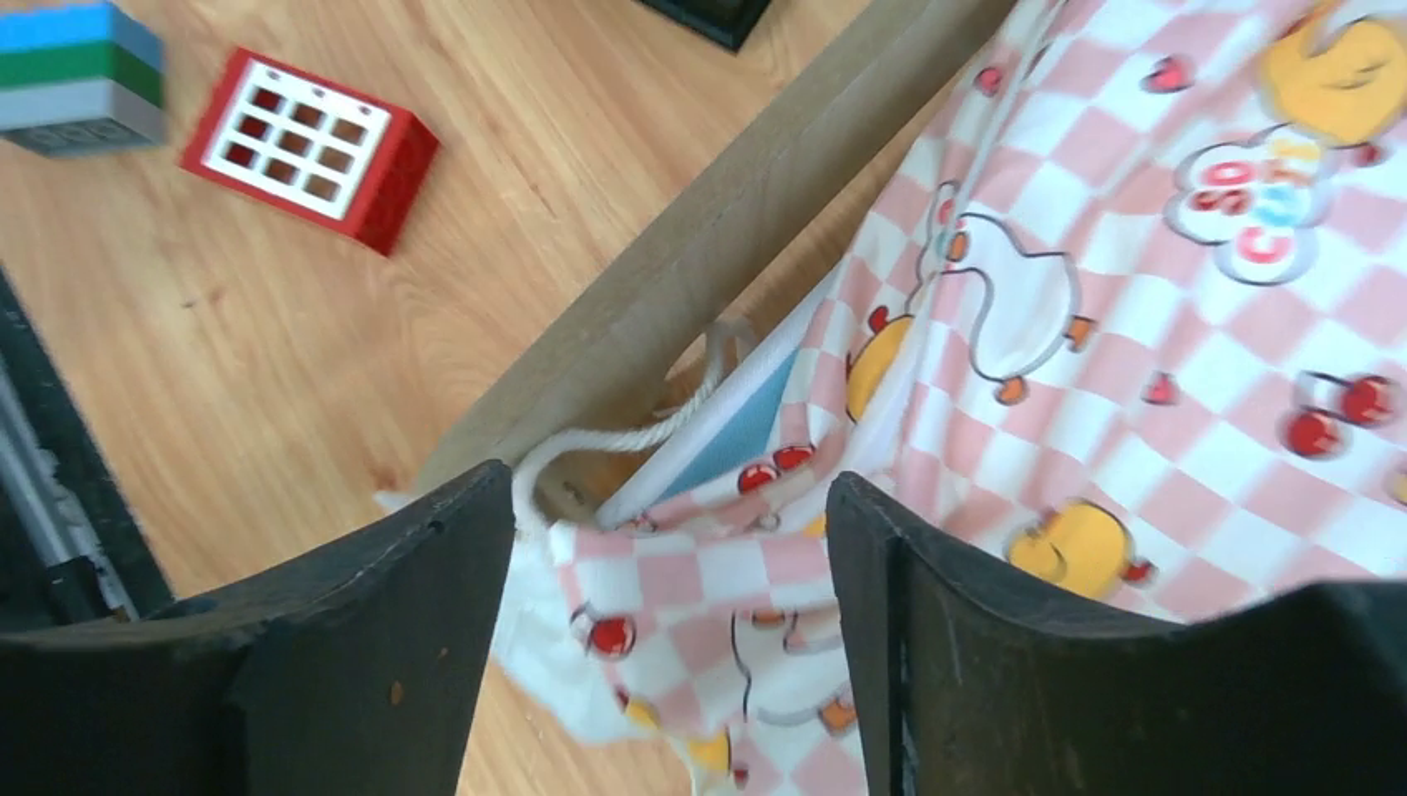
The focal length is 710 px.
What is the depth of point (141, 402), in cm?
34.9
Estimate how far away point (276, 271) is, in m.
0.35
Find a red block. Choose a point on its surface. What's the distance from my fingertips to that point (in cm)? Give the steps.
Where the fingertips would meet: at (667, 480), depth: about 14.9 cm
Red block: at (314, 148), depth: about 32.1 cm
Forward = object depth - fingertip depth = 32.1 - 14.9 = 17.2 cm
Right of the fingertips: about -16.8 cm
Down from the fingertips: about -13.0 cm
Distance = sqrt(forward^2 + right^2 + down^2) = sqrt(17.2^2 + (-16.8)^2 + (-13.0)^2) = 27.3 cm
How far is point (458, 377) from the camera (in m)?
0.34
